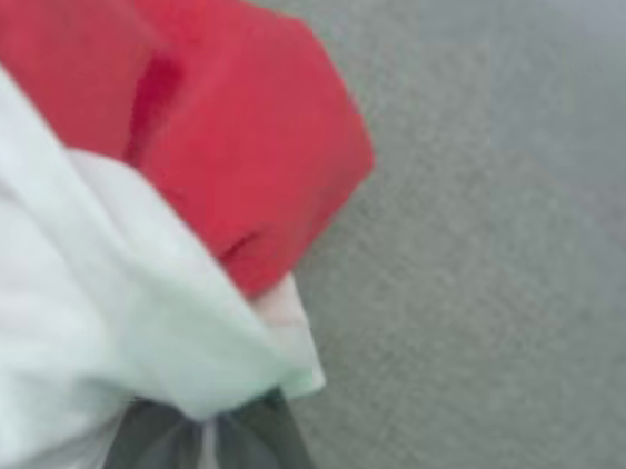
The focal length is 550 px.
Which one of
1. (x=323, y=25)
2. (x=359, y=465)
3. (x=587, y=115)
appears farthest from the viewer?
(x=587, y=115)

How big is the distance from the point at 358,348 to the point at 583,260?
0.08 meters

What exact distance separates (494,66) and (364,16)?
5.0 cm

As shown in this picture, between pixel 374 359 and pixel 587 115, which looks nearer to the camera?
pixel 374 359

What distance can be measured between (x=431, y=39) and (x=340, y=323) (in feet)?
0.37

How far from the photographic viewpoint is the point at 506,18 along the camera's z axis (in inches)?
8.95

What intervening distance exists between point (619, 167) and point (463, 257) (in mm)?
80

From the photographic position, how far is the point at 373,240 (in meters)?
0.16

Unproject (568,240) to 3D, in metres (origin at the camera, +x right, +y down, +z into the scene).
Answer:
(0.078, 0.003, 0.186)

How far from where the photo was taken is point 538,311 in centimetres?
17.0

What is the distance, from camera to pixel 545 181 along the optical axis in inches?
7.62

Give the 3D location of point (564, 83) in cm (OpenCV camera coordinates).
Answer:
(8.8, -5.3, 22.0)

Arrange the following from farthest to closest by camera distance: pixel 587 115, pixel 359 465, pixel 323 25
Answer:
pixel 587 115, pixel 323 25, pixel 359 465

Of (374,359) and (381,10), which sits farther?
(381,10)

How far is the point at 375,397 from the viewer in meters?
0.14

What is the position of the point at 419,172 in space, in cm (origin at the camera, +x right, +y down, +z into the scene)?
(3.1, -1.8, 17.5)

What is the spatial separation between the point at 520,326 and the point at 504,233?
0.094 feet

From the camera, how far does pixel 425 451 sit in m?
0.14

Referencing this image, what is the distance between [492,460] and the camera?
0.481 feet

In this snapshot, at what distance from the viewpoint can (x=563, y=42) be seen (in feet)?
0.77

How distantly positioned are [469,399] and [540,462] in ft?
0.08

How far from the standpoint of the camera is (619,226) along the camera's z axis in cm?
19.7

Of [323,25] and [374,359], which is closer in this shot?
[374,359]
